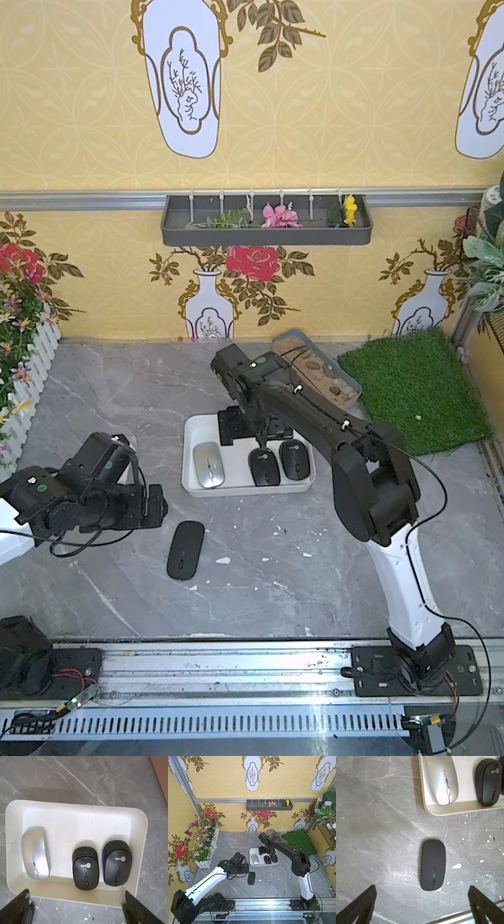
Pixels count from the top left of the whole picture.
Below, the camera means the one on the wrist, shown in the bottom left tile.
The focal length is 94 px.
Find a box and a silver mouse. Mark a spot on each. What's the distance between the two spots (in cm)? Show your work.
Box: pixel (13, 843), depth ≈ 22.2 cm
Silver mouse: pixel (36, 854), depth ≈ 21.6 cm
Difference across the image ≈ 6.1 cm
Depth difference = 22.2 − 21.6 = 0.6 cm
Total distance = √(difference across the image² + depth difference²) = √(6.1² + 0.6²) = 6.1 cm
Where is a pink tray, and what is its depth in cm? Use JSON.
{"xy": [163, 785], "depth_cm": 18.8}
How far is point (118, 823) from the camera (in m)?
0.211
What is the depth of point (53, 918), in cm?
25.7
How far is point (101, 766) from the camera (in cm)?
20.1
